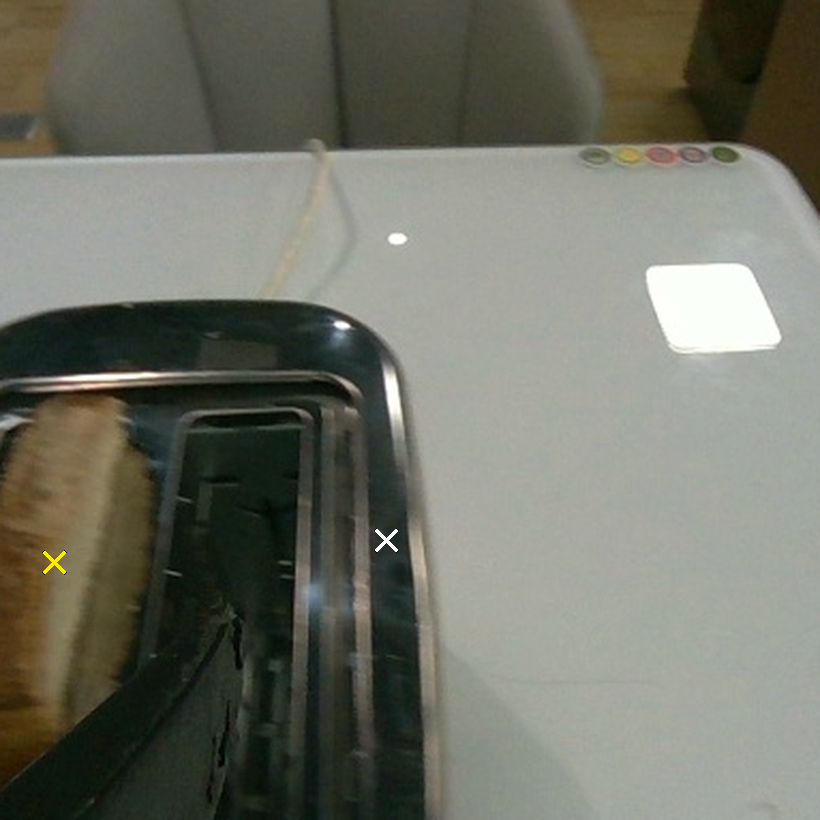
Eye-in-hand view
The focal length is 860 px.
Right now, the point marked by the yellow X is 0.136 metres from the gripper tips.
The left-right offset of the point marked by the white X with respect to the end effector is 0.037 metres left.
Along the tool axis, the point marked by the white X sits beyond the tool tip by 0.110 metres.
